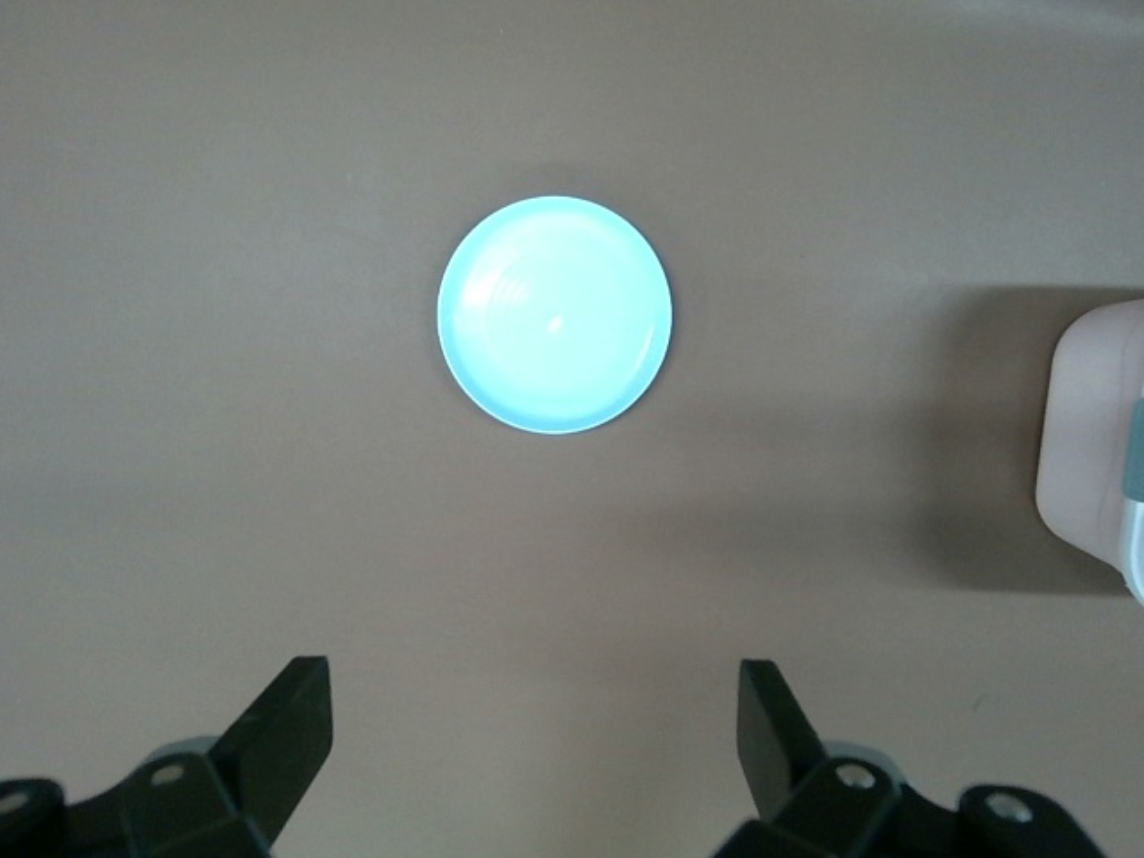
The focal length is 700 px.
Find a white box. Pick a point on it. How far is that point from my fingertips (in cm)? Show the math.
Where the fingertips would meet: pixel (534, 698), depth ≈ 16.4 cm
White box: pixel (1091, 449), depth ≈ 49.4 cm
Ahead = object depth − fingertip depth = 49.4 − 16.4 = 33.0 cm
Right of the fingertips ≈ 38.0 cm
Down from the fingertips ≈ -5.3 cm
Total distance = √(ahead² + right² + down²) = √(33.0² + 38.0² + (-5.3)²) = 50.6 cm
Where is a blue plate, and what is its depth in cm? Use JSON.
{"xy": [556, 317], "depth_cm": 56.2}
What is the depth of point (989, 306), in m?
0.56
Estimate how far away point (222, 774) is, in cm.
11.2
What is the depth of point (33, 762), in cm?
63.3
